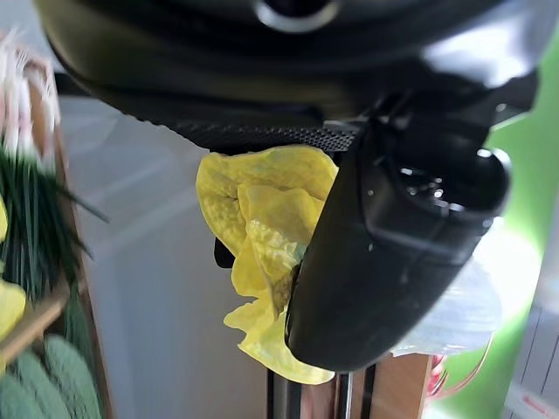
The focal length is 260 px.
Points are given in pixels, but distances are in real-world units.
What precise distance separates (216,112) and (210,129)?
0.017m

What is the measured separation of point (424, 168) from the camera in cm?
5.4

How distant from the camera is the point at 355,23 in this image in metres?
0.041

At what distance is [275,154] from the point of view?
10.2cm

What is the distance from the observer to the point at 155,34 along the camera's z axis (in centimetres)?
4.2

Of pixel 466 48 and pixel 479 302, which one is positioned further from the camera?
pixel 479 302

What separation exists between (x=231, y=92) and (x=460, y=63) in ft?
0.131

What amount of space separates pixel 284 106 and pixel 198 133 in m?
0.032

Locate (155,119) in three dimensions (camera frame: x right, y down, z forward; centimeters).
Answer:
(-3.0, -2.3, 5.9)

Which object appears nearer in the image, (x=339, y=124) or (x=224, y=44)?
(x=224, y=44)

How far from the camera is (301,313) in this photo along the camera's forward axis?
7.4 centimetres

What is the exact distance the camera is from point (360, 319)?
0.219 feet

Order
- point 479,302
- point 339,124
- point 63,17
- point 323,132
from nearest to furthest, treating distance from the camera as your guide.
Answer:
point 63,17 → point 339,124 → point 323,132 → point 479,302

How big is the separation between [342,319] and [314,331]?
1.0cm

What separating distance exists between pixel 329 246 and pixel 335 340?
2.8cm

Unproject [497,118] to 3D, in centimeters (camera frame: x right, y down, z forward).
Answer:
(4.1, -2.1, 5.3)

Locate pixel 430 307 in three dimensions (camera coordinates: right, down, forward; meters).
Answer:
(0.033, 0.021, 0.064)

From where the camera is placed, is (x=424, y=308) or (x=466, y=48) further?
(x=424, y=308)

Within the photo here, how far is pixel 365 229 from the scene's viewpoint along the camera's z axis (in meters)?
0.056

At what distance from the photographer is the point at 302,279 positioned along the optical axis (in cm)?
7.5

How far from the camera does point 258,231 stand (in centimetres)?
10.6

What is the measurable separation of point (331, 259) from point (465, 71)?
4.4 cm

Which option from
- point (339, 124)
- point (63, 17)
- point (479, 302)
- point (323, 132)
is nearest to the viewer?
point (63, 17)
